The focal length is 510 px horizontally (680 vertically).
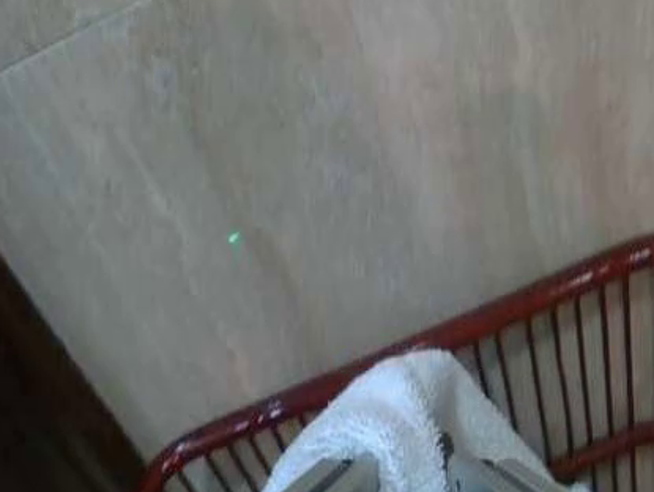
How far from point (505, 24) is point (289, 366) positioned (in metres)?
0.214

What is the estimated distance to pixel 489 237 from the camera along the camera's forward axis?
318 mm

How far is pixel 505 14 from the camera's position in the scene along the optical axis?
0.872 feet

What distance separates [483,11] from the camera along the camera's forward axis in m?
0.266

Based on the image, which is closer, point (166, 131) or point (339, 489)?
point (339, 489)

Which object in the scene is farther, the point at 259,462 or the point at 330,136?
the point at 259,462

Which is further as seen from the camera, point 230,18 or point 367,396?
point 230,18

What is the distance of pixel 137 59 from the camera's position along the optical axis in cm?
28.1

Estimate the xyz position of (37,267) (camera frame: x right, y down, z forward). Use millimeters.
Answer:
(-175, 10, 333)

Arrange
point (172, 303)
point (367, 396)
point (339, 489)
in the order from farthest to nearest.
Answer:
point (172, 303) → point (367, 396) → point (339, 489)

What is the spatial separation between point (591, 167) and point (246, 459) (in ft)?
0.896

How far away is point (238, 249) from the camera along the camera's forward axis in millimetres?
325

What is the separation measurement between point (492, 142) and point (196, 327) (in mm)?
209

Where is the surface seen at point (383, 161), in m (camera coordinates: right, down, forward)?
(0.034, -0.037, 0.300)

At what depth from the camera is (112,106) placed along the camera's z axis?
29.1 cm

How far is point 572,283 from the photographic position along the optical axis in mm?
313

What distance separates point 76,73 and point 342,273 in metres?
0.167

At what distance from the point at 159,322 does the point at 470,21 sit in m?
0.238

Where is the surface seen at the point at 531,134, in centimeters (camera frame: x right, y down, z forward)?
(12.1, -4.9, 29.2)

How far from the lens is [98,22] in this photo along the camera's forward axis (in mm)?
274

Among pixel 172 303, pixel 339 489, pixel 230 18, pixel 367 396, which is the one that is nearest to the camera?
pixel 339 489

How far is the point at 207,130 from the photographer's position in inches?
11.61

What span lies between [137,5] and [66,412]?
0.712ft
